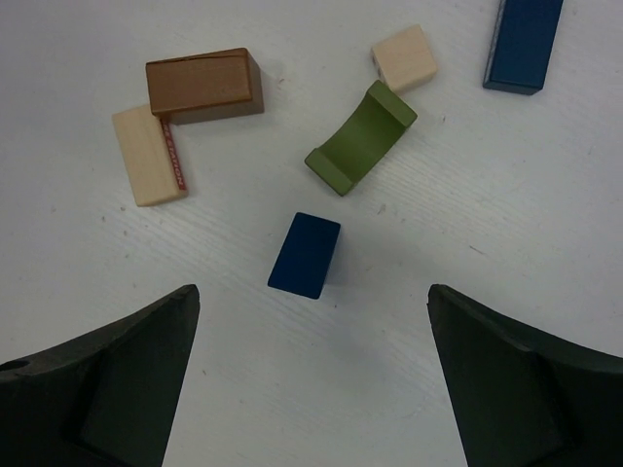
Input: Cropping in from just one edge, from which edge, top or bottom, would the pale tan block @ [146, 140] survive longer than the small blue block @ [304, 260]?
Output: bottom
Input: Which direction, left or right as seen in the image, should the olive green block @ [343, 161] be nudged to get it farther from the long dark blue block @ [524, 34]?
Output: left
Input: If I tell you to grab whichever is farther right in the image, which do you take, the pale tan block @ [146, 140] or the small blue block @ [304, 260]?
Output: the small blue block
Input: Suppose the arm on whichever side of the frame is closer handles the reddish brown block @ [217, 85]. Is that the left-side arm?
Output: yes
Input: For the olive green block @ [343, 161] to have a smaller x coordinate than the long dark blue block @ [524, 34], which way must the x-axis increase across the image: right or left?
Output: right
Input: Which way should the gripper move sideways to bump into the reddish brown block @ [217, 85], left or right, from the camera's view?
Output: left
